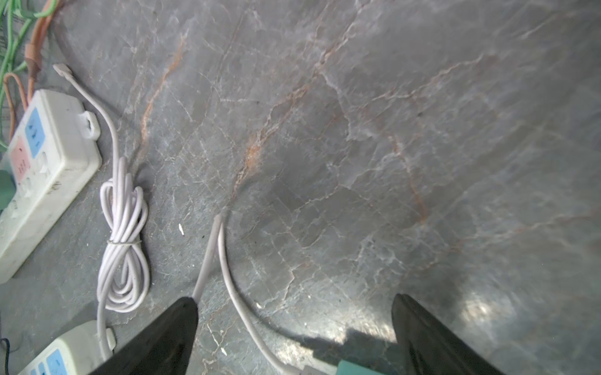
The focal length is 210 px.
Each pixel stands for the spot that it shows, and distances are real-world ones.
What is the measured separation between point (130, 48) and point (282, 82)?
6.21 inches

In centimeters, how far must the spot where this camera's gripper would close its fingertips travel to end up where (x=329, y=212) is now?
4.7

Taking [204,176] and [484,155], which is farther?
[204,176]

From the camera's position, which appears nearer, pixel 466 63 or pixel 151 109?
pixel 466 63

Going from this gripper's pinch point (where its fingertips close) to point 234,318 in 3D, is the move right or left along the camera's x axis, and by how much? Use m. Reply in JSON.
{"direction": "left", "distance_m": 0.043}

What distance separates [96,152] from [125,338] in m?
0.169

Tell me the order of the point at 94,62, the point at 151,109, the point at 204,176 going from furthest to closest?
the point at 94,62
the point at 151,109
the point at 204,176

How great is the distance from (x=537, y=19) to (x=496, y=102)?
0.101 feet

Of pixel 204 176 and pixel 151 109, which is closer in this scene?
pixel 204 176

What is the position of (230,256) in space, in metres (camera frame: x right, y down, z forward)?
(-0.044, 0.046, 0.147)

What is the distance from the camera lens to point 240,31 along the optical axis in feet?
0.456

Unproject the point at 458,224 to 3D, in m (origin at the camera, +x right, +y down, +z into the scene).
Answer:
(0.074, 0.016, 0.095)

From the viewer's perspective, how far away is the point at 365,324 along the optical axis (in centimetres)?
11.2

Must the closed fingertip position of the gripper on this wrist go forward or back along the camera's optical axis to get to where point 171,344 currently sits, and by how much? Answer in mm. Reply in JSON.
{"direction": "back", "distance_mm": 17}

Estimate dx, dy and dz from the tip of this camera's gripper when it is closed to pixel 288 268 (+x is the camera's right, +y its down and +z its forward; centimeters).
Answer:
(-0.4, -0.3, 3.4)

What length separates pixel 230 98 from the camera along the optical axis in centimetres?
14.4

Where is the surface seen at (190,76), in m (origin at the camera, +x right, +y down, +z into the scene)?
(-0.078, -0.077, 0.158)

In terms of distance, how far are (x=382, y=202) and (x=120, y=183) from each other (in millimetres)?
193

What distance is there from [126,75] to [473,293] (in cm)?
28.4

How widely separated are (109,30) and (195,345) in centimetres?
27.2

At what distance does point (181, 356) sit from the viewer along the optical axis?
85mm

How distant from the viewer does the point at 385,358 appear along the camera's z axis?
109 millimetres

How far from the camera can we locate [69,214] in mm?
237

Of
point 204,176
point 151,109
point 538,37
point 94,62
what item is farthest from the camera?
point 94,62

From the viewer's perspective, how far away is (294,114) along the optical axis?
0.411 feet

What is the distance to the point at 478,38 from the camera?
9.0cm

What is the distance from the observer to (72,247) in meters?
0.236
